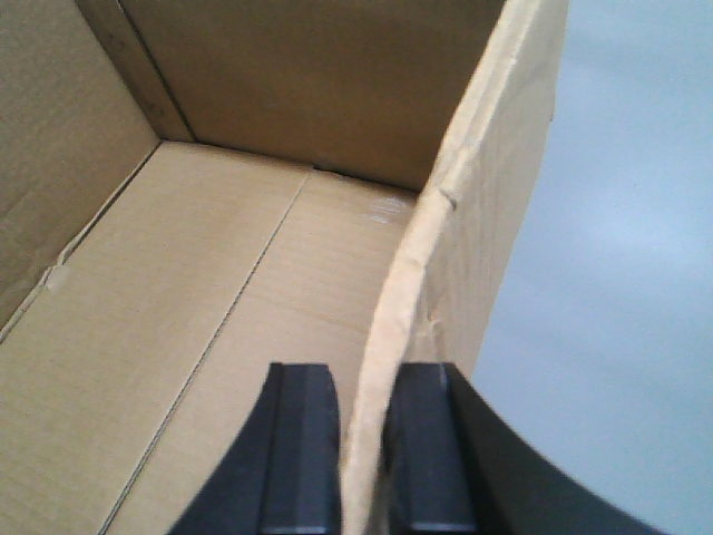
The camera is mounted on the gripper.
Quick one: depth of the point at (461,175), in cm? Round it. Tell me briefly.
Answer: Roughly 12 cm from the viewpoint.
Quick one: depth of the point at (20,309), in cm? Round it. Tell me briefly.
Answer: Roughly 35 cm from the viewpoint.
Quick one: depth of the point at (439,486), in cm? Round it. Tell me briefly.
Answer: Roughly 8 cm from the viewpoint.
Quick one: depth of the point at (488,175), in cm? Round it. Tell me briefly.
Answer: Roughly 14 cm from the viewpoint.
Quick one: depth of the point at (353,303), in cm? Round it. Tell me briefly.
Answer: Roughly 32 cm from the viewpoint.
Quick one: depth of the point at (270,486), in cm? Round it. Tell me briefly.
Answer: Roughly 8 cm from the viewpoint.
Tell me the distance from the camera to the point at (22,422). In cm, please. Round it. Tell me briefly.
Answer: Somewhere near 31 cm.
